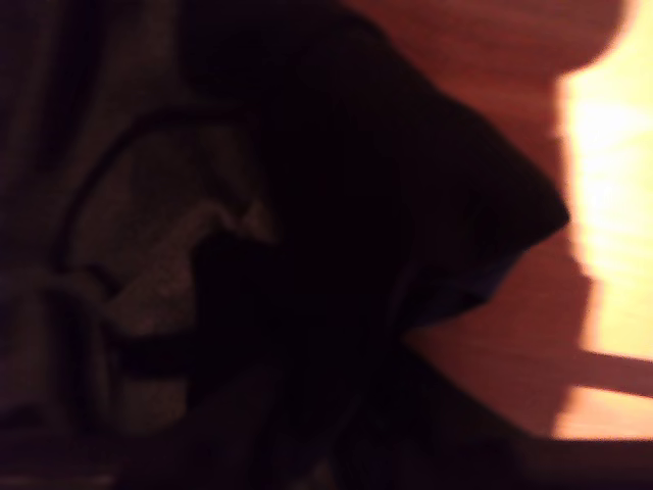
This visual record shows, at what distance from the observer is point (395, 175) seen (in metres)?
0.101

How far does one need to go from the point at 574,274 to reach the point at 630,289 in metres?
0.012

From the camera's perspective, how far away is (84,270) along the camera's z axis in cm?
12.8

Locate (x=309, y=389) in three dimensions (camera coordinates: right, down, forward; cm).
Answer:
(-0.6, 3.6, 11.6)

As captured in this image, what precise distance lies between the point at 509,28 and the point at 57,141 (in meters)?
0.114

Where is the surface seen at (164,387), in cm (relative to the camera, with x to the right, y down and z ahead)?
(-4.7, 4.0, 12.9)

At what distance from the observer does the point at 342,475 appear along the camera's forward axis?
4.77 inches

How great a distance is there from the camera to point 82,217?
0.125 m

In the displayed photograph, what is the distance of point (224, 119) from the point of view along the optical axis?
0.109 m

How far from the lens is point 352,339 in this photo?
11.1 cm

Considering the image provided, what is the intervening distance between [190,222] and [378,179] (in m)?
0.049

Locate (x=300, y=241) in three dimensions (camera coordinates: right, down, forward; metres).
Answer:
(-0.008, -0.001, 0.110)

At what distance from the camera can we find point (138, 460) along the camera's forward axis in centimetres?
5.4

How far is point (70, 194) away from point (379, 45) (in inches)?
3.48

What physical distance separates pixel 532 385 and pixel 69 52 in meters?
0.144

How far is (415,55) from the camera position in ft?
0.342

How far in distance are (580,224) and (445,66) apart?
0.047 metres

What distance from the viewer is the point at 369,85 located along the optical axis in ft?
0.329
